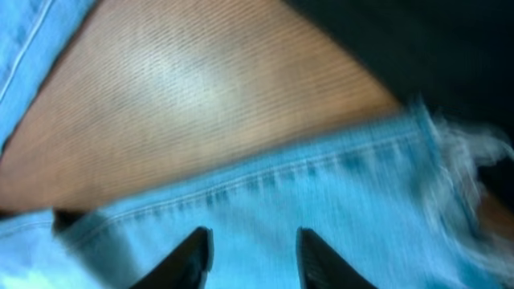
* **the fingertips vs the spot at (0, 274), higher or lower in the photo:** higher
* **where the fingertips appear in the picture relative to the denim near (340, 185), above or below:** below
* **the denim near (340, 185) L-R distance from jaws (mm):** right: 44
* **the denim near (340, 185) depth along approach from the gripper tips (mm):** 43
